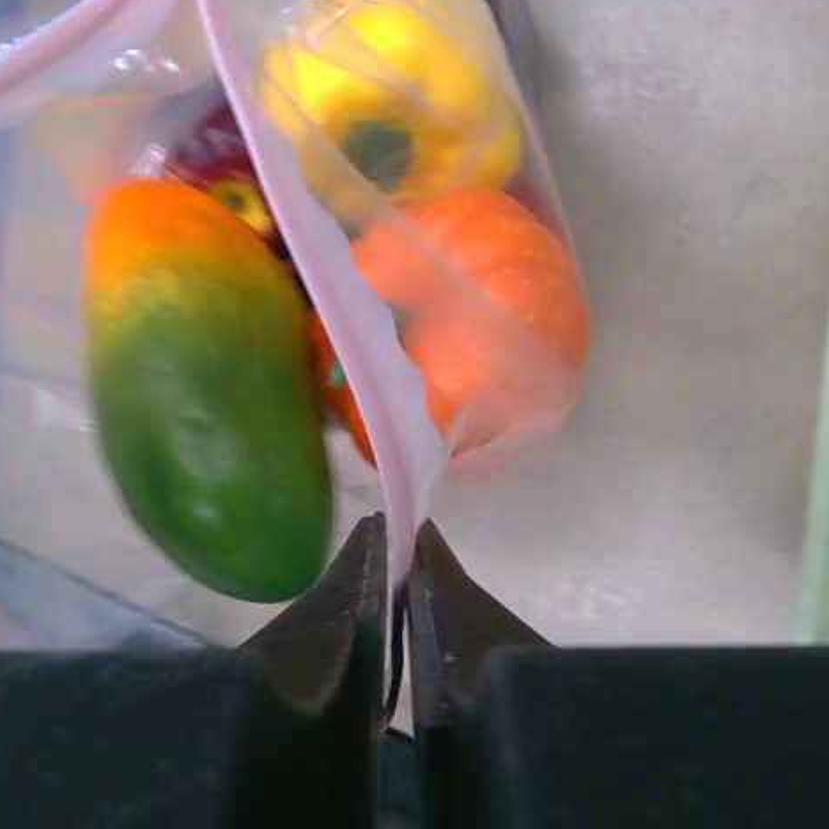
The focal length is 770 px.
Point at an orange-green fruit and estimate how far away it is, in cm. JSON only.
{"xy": [195, 307], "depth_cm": 16.9}
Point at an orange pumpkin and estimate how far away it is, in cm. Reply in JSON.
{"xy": [472, 270], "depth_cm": 19.7}
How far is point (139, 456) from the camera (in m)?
0.170
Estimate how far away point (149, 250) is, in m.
0.176
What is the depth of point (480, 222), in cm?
20.0
